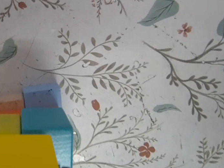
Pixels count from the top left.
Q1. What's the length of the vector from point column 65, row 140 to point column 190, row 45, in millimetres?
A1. 140 mm

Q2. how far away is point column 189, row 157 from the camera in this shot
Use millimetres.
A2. 247 mm

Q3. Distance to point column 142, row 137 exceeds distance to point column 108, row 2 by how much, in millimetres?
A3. 43 mm

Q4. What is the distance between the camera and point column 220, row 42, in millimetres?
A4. 228 mm

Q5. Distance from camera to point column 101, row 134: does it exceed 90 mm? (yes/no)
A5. yes

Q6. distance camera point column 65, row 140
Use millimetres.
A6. 128 mm

